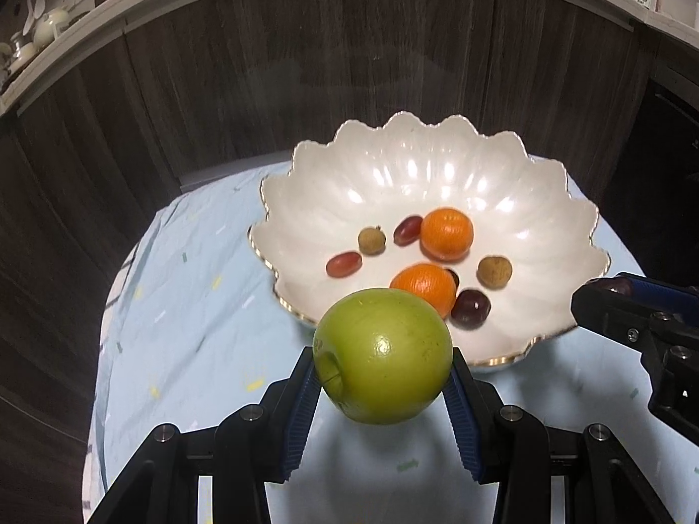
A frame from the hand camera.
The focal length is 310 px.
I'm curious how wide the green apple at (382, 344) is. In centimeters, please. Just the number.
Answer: 4.4
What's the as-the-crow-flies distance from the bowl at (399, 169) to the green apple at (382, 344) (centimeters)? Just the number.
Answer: 27.4
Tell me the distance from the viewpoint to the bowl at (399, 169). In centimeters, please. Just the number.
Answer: 32.4
